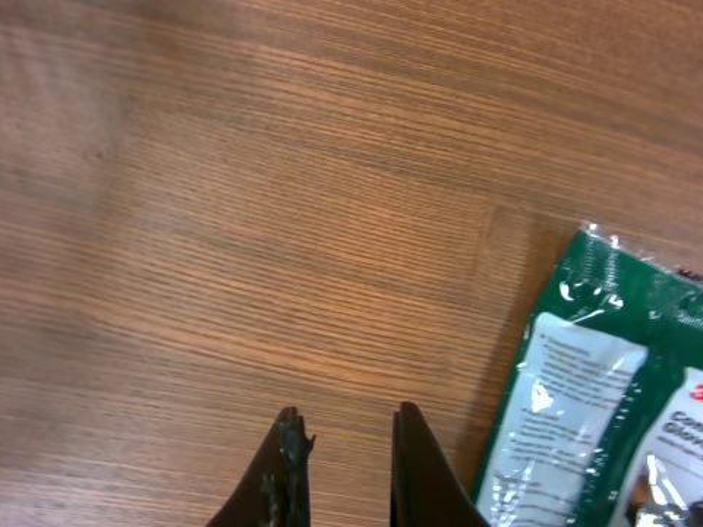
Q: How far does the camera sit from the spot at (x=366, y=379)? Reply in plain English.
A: 22.2 cm.
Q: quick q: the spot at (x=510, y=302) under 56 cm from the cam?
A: yes
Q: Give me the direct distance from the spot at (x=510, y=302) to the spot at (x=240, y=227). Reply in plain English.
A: About 13.1 cm, straight-line.
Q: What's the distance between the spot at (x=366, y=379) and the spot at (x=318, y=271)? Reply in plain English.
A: 5.6 cm
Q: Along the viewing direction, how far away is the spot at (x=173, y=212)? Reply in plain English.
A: Somewhere near 20.9 cm.
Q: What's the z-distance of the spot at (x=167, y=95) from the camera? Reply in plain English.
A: I'd estimate 20.6 cm.
